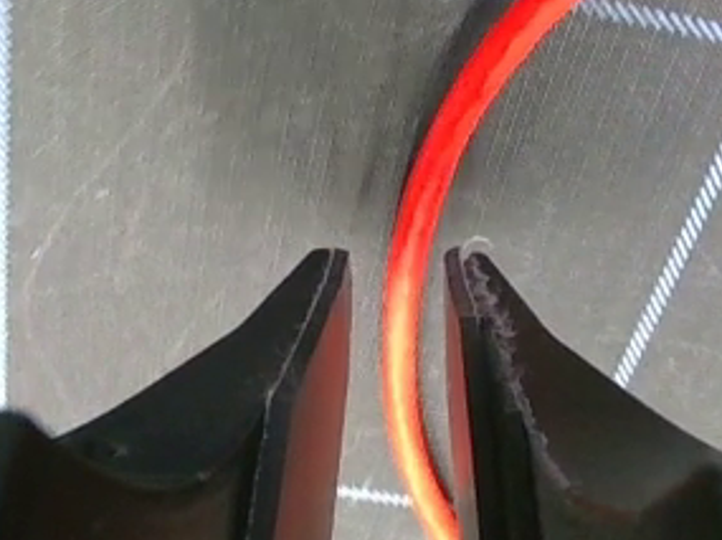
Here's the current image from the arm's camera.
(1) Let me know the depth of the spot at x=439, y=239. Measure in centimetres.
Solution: Close to 16.1 centimetres.
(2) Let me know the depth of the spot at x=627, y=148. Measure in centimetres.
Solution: Close to 14.8 centimetres.
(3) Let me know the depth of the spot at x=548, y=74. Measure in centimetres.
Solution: Close to 14.1 centimetres.
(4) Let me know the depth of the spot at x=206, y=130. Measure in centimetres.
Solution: Close to 15.0 centimetres.
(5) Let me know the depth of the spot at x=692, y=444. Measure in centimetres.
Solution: Close to 8.1 centimetres.
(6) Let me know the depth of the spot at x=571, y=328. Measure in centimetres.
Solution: Close to 17.2 centimetres.
